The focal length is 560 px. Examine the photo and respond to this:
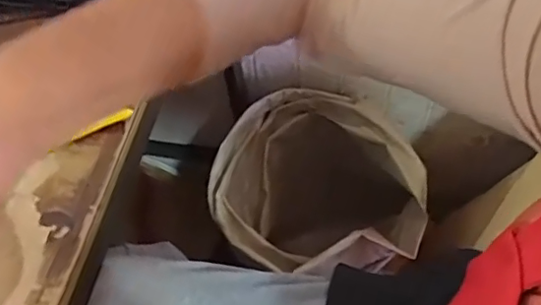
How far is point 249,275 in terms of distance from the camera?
0.56 m

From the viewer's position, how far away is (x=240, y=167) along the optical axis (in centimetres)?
92.7

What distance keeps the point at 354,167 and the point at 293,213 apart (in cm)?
17.2

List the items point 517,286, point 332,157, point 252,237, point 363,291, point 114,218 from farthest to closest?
point 114,218 > point 332,157 > point 252,237 > point 363,291 > point 517,286

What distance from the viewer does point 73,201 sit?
51.2cm

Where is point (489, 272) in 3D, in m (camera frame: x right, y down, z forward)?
(0.112, 0.061, 0.289)

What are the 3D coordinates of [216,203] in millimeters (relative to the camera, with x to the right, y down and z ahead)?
(-80, 75, 840)

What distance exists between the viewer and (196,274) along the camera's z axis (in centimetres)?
54.1

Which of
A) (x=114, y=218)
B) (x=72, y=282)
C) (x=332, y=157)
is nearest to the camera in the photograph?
(x=72, y=282)

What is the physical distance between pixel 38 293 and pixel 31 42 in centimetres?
30.0

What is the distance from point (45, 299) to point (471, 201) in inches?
33.30

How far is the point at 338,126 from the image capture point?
2.923ft

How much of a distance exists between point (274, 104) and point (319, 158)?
0.389 feet

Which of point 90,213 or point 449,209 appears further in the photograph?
point 449,209

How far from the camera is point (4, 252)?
497 mm

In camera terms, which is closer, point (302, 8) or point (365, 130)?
point (302, 8)

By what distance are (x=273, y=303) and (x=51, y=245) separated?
0.21 meters

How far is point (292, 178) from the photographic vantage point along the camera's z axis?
0.99m

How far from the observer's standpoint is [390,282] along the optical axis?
58.9 cm

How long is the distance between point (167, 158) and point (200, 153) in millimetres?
74

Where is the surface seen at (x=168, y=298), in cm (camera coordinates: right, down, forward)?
(-9.3, 13.4, 51.6)

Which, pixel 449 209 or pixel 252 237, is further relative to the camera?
pixel 449 209

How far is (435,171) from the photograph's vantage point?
3.544 feet
